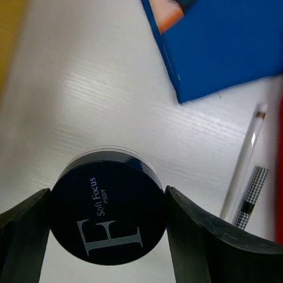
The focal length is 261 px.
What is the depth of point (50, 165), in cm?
24.7
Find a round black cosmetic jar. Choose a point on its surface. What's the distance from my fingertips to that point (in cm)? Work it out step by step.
Where the fingertips would meet: at (108, 193), depth ≈ 14.9 cm
Round black cosmetic jar: at (106, 214), depth ≈ 13.4 cm
Forward = object depth − fingertip depth = 13.4 − 14.9 = -1.5 cm
Right of the fingertips ≈ 0.0 cm
Down from the fingertips ≈ 0.9 cm
Straight-line distance = √(forward² + right² + down²) = √((-1.5)² + 0.0² + 0.9²) = 1.7 cm
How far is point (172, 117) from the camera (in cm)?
23.7
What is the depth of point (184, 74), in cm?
22.4
